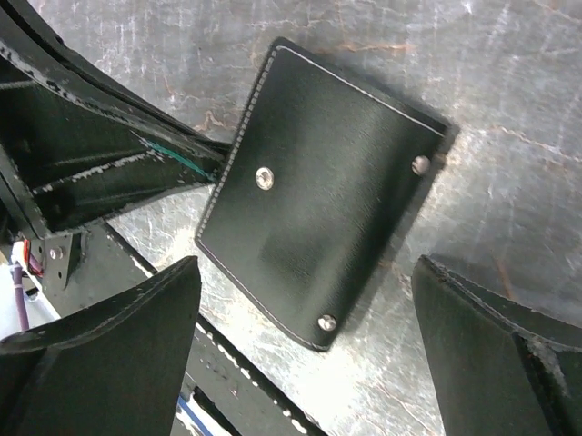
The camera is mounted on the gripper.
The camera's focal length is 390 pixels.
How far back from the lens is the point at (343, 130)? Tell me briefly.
The point at (343, 130) is at a depth of 14.3 cm.

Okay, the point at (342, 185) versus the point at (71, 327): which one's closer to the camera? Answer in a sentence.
For the point at (342, 185) versus the point at (71, 327), closer to the camera is the point at (71, 327).

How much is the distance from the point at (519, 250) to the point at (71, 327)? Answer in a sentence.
Measured in 3D, the distance from the point at (519, 250) to the point at (71, 327) is 13.1 cm.

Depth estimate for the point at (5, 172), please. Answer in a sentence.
The z-distance from the camera to the point at (5, 172) is 14.2 cm.

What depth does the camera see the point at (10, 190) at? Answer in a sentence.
From the viewpoint of this photo, the point at (10, 190) is 14.7 cm away.

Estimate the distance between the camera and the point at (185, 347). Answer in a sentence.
As far as I can tell, the point at (185, 347) is 13.1 cm from the camera.

